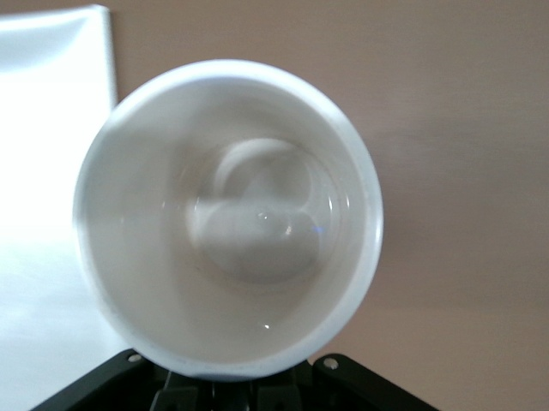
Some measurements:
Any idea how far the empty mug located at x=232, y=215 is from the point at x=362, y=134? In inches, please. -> 4.5 inches
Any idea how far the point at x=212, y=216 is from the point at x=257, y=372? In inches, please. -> 4.2 inches
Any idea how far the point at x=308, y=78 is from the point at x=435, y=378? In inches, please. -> 9.7 inches
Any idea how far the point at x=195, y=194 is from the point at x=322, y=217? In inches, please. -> 2.7 inches
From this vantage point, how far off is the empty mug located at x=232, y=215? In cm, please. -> 18.3 centimeters
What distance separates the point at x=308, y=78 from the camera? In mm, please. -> 232 millimeters
